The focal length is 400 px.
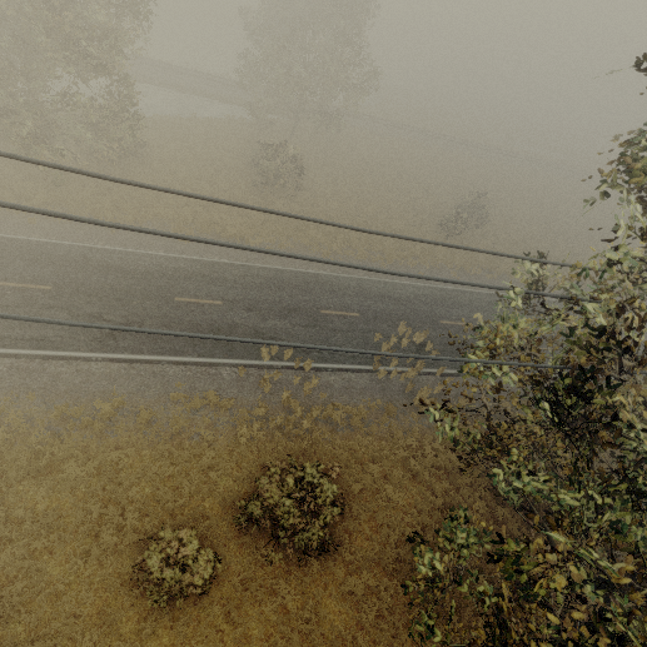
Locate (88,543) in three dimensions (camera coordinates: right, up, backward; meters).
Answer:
(-7.11, -6.65, -11.64)

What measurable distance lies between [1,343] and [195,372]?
729cm

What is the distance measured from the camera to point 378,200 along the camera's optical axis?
1323 inches

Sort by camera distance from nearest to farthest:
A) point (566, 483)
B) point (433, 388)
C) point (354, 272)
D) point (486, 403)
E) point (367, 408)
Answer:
point (486, 403) < point (566, 483) < point (367, 408) < point (433, 388) < point (354, 272)

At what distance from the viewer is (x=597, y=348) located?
18.5 feet

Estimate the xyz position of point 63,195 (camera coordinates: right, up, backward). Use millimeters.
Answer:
(-14835, 7227, -22831)

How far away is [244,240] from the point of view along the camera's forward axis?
81.2ft

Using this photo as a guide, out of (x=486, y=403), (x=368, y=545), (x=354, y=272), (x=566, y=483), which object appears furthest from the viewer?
(x=354, y=272)

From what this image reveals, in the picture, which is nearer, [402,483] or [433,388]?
[402,483]

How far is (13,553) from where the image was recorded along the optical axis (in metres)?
11.0

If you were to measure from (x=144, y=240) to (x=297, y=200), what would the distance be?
472 inches

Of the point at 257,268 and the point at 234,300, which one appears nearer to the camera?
the point at 234,300

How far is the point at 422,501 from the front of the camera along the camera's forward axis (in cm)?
1563

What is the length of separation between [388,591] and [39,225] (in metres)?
23.2

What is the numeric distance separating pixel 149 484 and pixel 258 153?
2498 cm

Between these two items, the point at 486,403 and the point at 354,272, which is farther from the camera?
the point at 354,272

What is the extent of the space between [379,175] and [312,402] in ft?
88.9

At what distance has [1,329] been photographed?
15.5 meters
